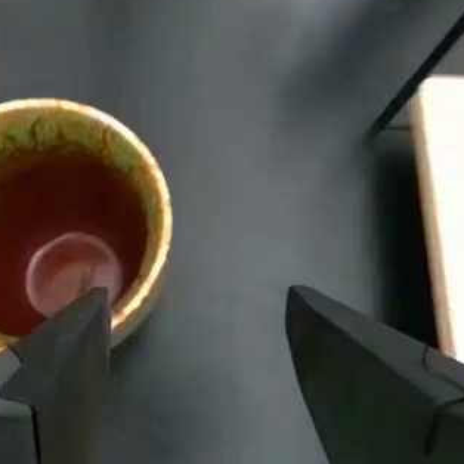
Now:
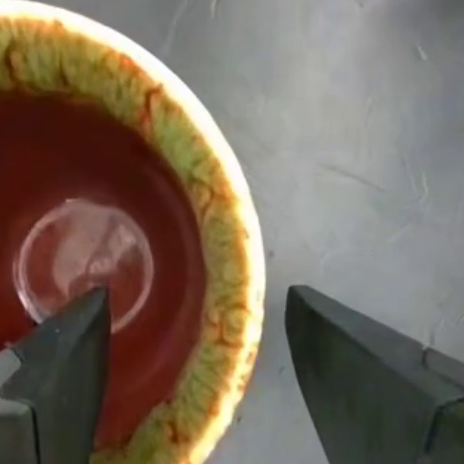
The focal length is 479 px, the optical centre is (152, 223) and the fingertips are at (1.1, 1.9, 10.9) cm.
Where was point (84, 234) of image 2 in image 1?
[76, 257]
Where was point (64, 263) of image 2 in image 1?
[62, 279]
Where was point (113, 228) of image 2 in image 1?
[95, 252]
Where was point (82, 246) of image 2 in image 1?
[75, 266]
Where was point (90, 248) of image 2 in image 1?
[81, 268]
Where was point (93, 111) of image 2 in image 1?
[76, 155]
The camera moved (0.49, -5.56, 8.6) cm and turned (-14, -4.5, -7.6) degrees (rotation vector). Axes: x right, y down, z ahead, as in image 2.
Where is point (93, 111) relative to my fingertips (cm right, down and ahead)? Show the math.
Same point in image 1: (76, 155)
Lens distortion: small
With the camera's turn undone = (76, 155) rotated by (14, 4.5, 7.6) degrees = (129, 22)
Parallax in y = 22 - 111 = -89 px
Pixels from centre = 22 - 223 = -201 px
Depth = (focal length * move down - pixels from centre * move ahead) / parallax = (479 * (-5.56) - (-201) * 8.6) / (-89) = (-2663.24 - (-1728.6)) / (-89) = -934.64 / (-89) = 10.5 cm
Right of the camera = (x - centre x) * depth / focal length = (93 - 152) * 10.5 / 479 = -1.3 cm
Down from the camera = (y - centre y) * depth / focal length = (111 - 223) * 10.5 / 479 = -2.5 cm
From the fingertips = (right, down, depth) - fingertips = (-1.3, -2.5, 10.5) - (1.1, 1.9, 10.9) = (-2.4, -4.4, -0.4) cm
Is that point where the fingertips would close? no
